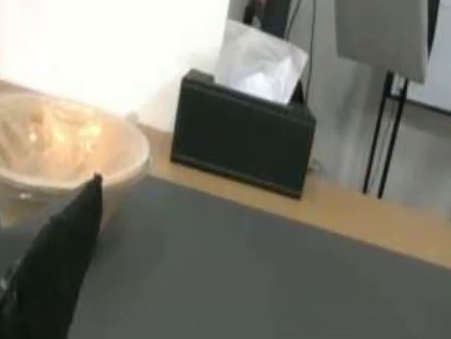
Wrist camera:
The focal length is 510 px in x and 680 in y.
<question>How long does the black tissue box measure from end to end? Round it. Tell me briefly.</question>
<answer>Roughly 0.19 meters at its longest.</answer>
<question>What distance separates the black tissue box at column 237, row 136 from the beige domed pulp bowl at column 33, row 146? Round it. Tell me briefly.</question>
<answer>Close to 0.30 meters.</answer>
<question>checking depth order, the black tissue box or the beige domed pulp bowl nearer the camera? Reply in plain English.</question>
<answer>The beige domed pulp bowl, by the look of it.</answer>
